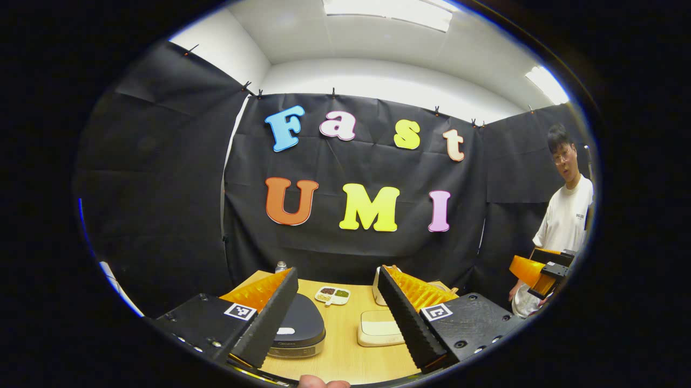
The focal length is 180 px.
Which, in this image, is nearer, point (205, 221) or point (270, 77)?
point (205, 221)

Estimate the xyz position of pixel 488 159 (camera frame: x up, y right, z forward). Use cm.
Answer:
(28.2, 94.8, 82.1)

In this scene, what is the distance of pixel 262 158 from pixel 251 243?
58.6cm

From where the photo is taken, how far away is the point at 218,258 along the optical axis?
2.566 ft

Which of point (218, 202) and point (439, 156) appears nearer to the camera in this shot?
point (218, 202)

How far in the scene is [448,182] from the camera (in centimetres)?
90.5

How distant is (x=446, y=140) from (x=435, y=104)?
374 millimetres

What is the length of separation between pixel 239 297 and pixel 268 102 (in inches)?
50.49

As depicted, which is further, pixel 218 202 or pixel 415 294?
pixel 218 202

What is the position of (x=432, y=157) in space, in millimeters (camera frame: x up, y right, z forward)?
(273, 535, 940)

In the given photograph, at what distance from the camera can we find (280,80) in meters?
1.007

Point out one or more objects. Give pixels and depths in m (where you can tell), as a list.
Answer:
- divided dish (333, 294): 0.686 m
- dark rice cooker (299, 328)

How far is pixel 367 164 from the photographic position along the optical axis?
3.181 ft

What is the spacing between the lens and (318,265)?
0.910 metres

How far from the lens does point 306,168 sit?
3.127ft

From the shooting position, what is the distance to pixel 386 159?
96.9 cm

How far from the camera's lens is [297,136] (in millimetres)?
955

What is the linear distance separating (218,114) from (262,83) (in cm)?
59.4
